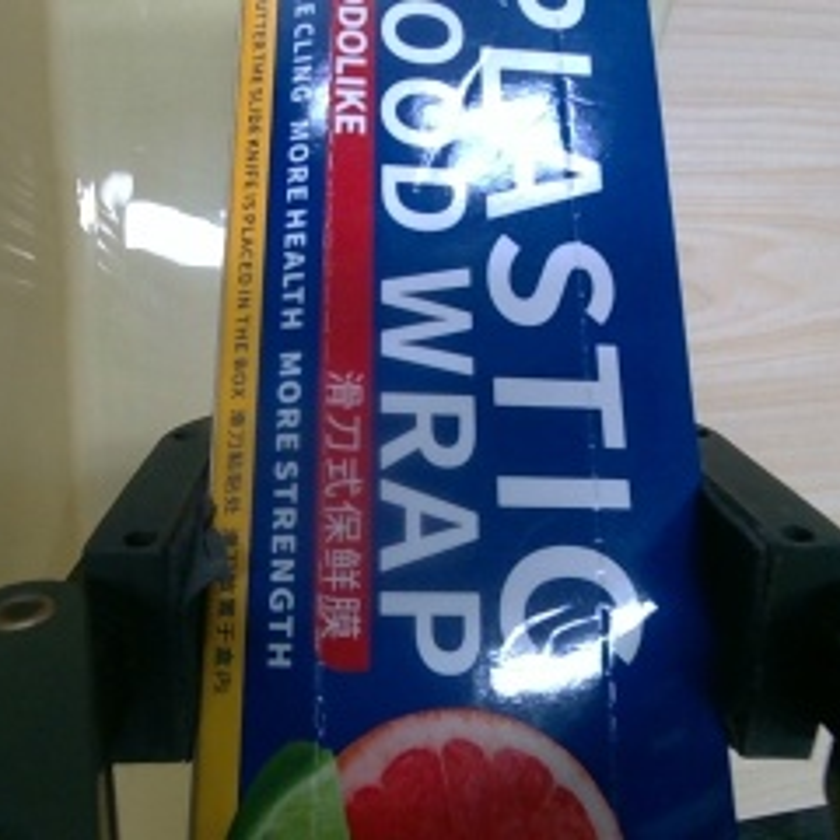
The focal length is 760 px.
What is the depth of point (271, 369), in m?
0.087
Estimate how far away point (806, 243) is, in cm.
32.5
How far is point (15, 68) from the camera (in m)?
0.237
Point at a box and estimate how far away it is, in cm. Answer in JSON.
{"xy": [456, 691], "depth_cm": 7.8}
